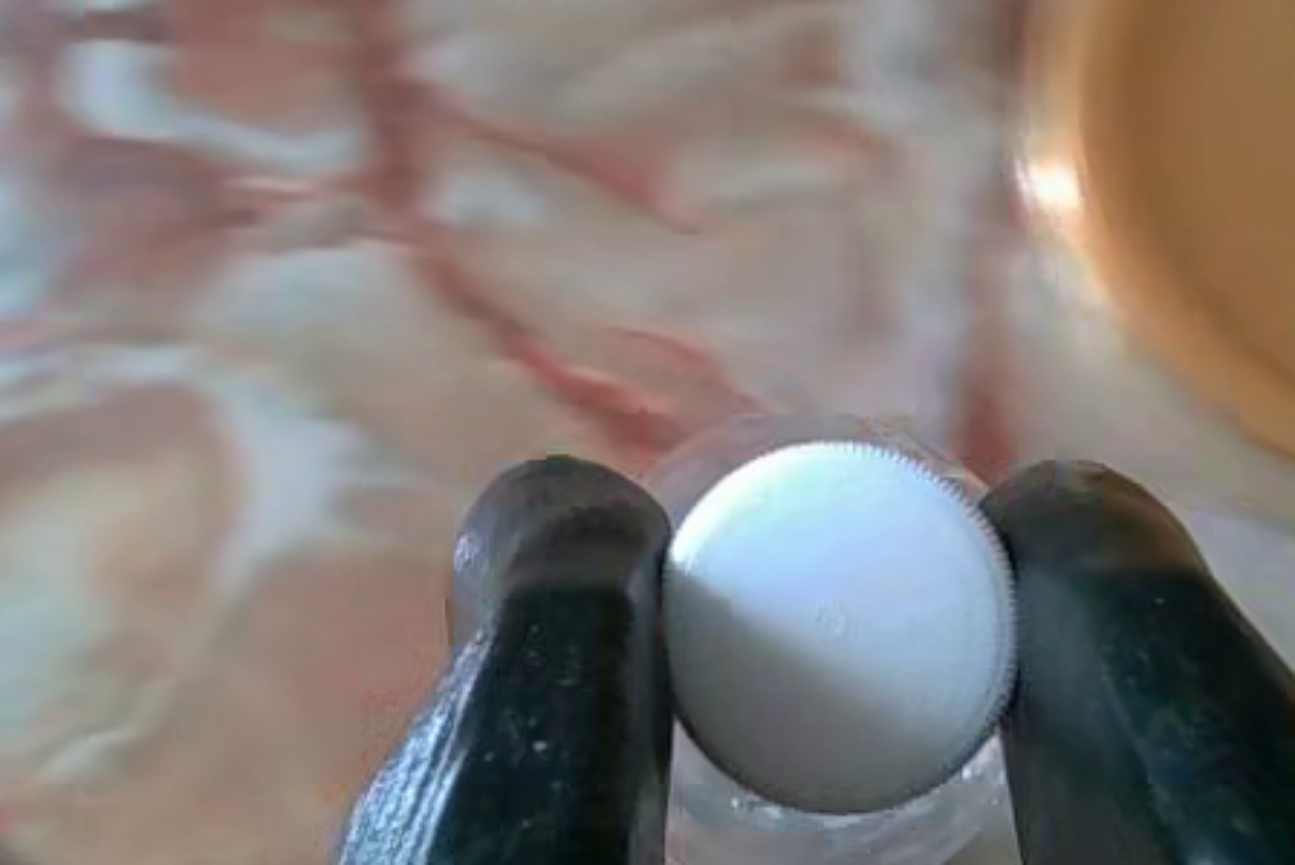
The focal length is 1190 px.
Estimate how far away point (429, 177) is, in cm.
25.1
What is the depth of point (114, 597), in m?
0.232
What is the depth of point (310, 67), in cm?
26.2
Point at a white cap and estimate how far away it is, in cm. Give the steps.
Location: (836, 620)
Edge pixels: (839, 444), (839, 811)
Span in the image = 811 - 444 = 367 px
Real span: about 2.6 cm
Distance from the camera = focal length * real span / span in the image = 1190 * 2.6 / 367 = 8.4 cm
